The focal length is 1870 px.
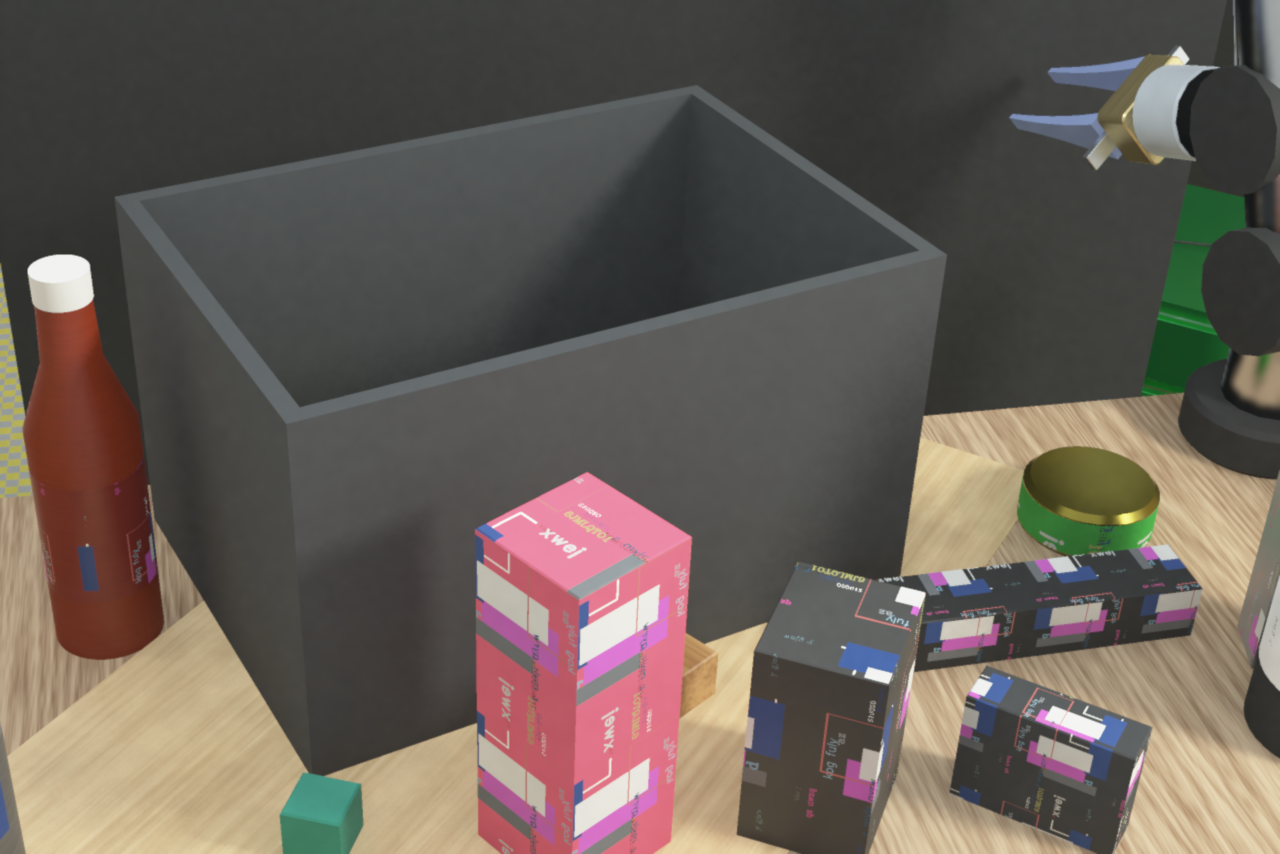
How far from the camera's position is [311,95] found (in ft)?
4.465

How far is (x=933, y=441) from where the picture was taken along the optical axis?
4.166ft

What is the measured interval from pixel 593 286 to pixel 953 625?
0.342m

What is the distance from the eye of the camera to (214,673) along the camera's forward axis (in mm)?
1039

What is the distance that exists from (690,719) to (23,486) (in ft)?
5.367

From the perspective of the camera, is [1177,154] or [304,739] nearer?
[304,739]

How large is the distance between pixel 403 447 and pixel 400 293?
28.0 centimetres

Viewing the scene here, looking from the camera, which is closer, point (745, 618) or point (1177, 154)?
point (745, 618)

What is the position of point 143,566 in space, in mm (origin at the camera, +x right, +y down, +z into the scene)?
(-274, 77, 1032)

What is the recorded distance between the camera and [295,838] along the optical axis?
916mm

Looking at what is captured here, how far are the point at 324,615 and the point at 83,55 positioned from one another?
0.574 m

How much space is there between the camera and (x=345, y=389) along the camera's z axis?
1.170 meters

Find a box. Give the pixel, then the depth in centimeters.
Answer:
[828,711], 88.7 centimeters

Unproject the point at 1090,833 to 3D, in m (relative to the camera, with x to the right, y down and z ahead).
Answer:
(0.228, 0.205, 0.946)

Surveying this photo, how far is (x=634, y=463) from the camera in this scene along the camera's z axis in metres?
0.978

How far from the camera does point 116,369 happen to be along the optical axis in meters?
1.446

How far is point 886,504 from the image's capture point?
1099 millimetres

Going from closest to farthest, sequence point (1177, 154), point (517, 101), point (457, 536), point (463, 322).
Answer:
1. point (457, 536)
2. point (463, 322)
3. point (1177, 154)
4. point (517, 101)
